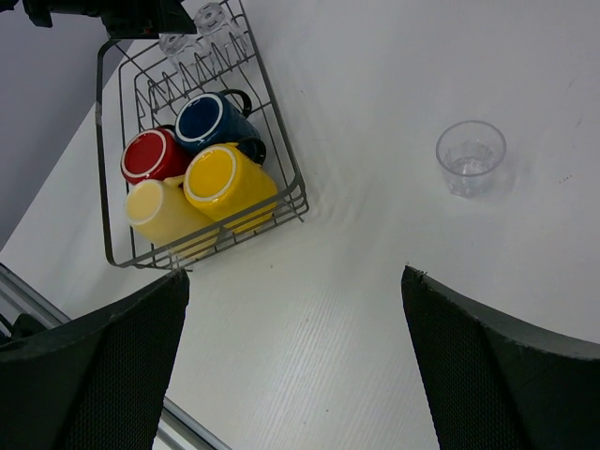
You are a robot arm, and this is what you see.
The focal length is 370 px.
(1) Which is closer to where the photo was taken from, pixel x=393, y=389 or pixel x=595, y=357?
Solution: pixel x=595, y=357
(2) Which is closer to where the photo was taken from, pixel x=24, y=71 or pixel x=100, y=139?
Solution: pixel x=100, y=139
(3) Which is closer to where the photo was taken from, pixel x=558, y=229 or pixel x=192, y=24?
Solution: pixel x=558, y=229
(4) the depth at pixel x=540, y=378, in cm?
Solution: about 6.4 cm
